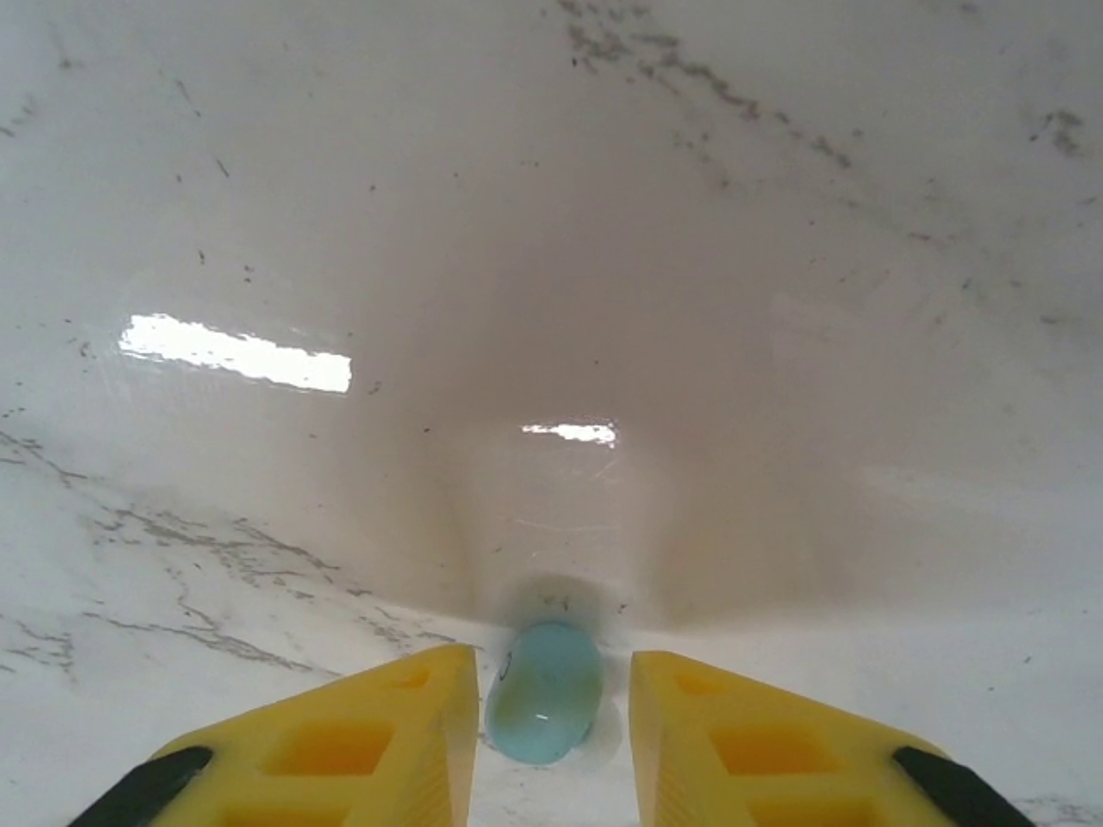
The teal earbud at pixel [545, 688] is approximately 1.5 cm in width.
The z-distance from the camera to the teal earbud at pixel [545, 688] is 9.3 cm.
